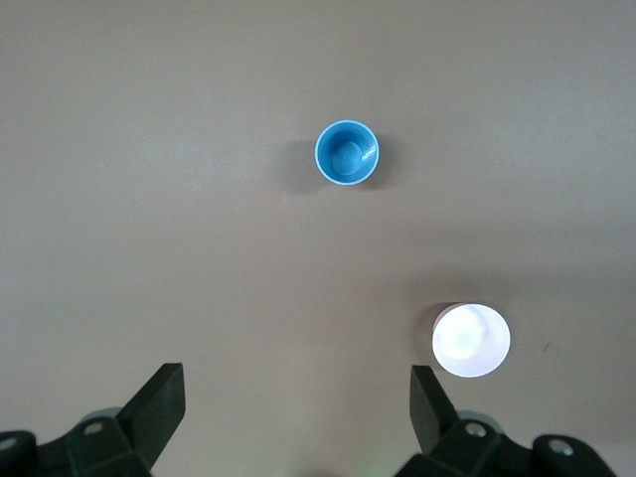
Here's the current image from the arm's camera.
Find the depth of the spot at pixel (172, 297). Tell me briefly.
I'd say 25.5 in.
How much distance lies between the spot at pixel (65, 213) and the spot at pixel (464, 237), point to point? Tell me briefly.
Around 25.9 in.
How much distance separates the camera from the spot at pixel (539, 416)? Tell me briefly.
Estimated at 25.5 in.
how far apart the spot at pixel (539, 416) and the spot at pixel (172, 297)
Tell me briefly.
Just about 25.7 in.
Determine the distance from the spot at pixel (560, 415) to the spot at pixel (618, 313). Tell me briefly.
It comes to 7.7 in.
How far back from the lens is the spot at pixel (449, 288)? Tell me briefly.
Estimated at 24.6 in.
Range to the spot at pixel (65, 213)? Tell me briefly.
25.1 in, roughly.
